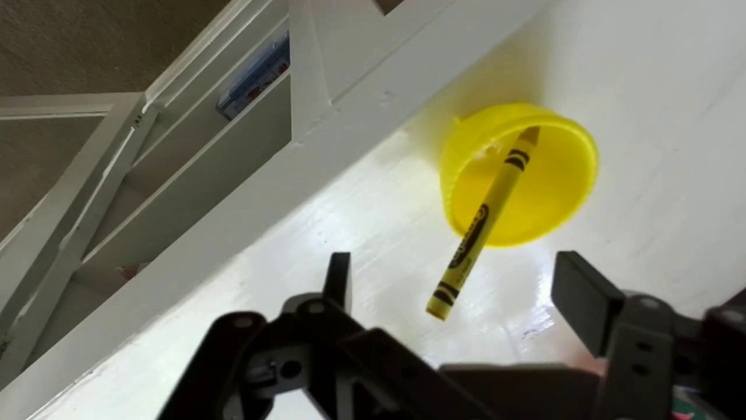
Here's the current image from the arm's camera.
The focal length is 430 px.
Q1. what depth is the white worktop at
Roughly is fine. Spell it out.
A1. eight inches

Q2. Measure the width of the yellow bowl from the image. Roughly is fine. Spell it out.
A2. two inches

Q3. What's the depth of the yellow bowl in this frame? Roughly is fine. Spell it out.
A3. seven inches

